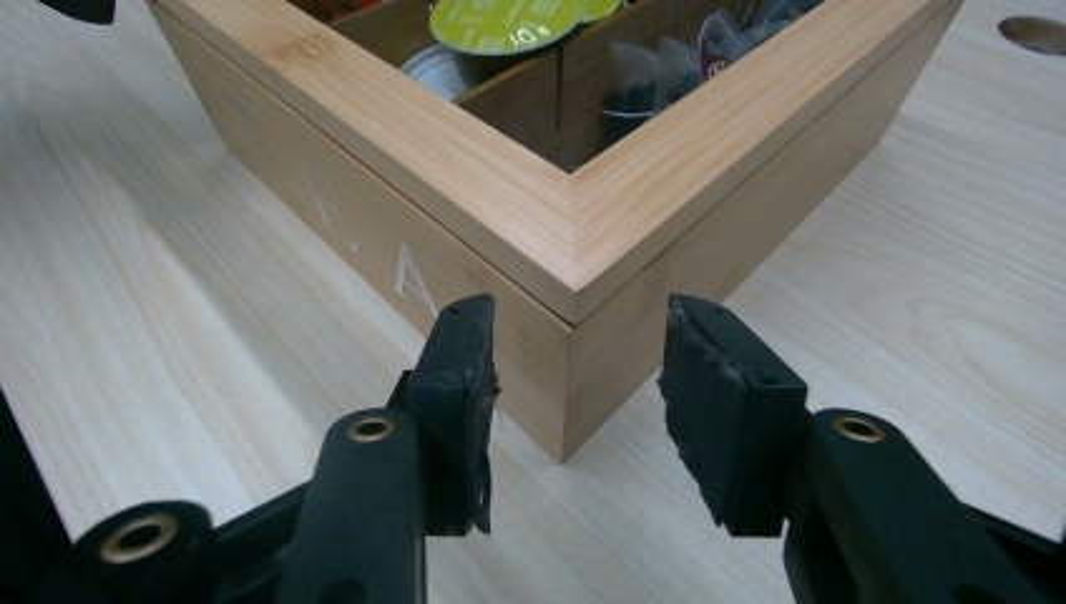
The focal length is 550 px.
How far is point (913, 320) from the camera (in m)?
0.202
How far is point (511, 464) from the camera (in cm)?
17.0
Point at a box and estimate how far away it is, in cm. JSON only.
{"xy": [461, 212], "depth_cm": 11.7}
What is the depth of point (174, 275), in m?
0.220
